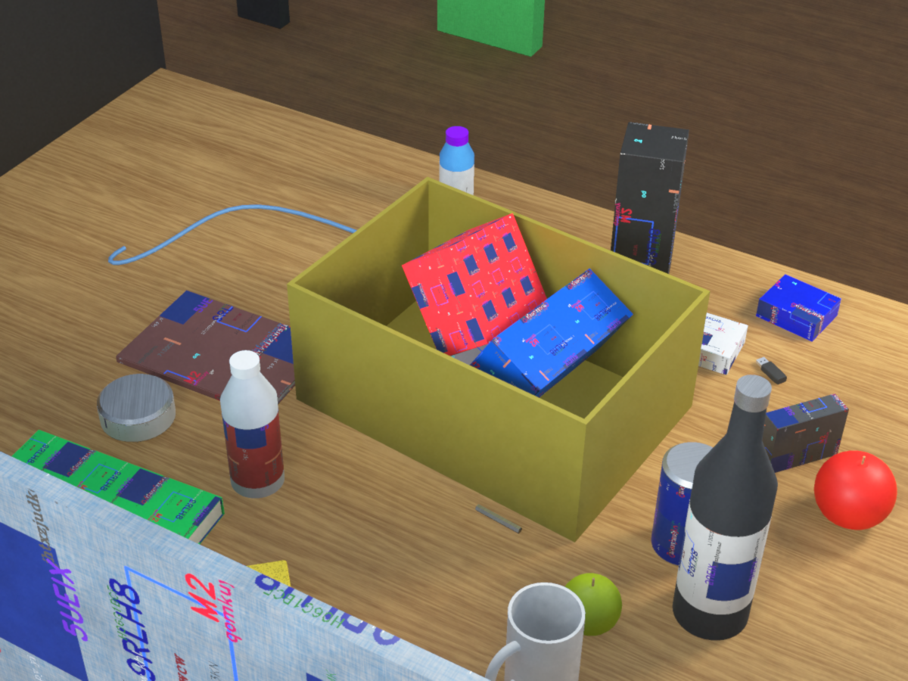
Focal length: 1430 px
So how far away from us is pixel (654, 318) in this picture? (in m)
Approximately 1.61 m.
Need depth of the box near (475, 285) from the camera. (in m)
Approximately 1.51 m.
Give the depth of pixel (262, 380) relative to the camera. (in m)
Approximately 1.47 m.
